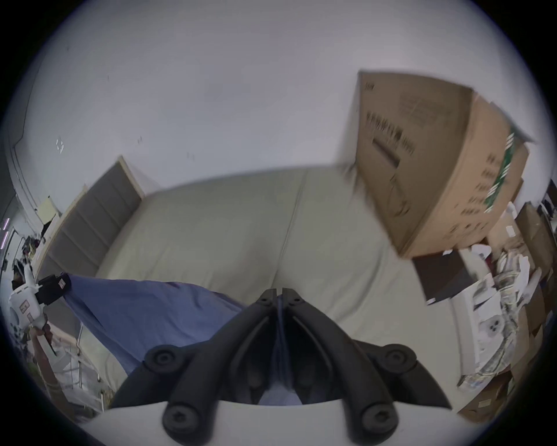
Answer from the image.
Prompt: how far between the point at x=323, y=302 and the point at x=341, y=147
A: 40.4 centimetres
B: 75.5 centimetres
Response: B

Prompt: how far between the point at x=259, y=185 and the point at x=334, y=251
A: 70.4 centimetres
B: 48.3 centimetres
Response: B

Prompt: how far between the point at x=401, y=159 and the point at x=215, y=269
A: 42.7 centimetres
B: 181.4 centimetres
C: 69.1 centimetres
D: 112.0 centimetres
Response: C

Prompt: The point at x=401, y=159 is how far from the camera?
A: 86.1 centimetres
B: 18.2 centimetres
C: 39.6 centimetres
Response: C

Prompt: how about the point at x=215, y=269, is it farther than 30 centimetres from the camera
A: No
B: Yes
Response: B

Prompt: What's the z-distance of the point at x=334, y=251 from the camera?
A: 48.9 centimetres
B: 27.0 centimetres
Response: A

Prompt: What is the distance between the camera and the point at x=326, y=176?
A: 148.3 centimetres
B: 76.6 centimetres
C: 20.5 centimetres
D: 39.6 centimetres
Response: B

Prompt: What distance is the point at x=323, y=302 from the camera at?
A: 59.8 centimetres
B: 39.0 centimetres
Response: B

